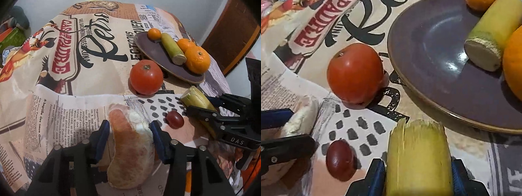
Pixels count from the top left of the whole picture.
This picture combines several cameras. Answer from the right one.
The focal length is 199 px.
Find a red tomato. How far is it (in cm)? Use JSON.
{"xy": [355, 72], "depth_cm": 14.0}
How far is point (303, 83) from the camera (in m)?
0.197
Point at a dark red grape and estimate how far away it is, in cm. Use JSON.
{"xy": [340, 159], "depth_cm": 12.6}
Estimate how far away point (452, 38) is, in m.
0.180
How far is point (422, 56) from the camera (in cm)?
16.7
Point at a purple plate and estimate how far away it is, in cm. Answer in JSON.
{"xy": [436, 49], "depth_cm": 17.5}
